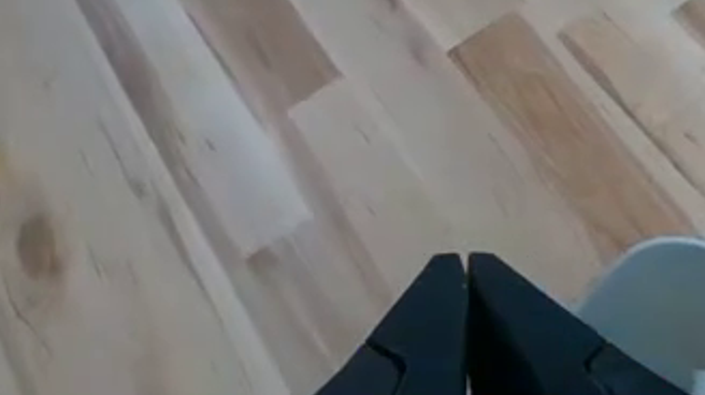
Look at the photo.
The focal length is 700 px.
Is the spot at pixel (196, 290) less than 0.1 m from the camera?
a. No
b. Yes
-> a
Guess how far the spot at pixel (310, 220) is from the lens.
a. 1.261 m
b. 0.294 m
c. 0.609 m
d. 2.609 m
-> b
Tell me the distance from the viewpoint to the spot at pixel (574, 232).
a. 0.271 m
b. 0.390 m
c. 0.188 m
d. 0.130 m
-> a
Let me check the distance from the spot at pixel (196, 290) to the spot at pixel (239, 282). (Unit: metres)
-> 0.019 m
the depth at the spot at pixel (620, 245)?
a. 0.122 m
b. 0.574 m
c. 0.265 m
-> c
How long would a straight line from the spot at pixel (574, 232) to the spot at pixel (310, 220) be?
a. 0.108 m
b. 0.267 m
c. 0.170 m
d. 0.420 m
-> a
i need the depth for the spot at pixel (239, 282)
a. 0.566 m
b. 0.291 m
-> b
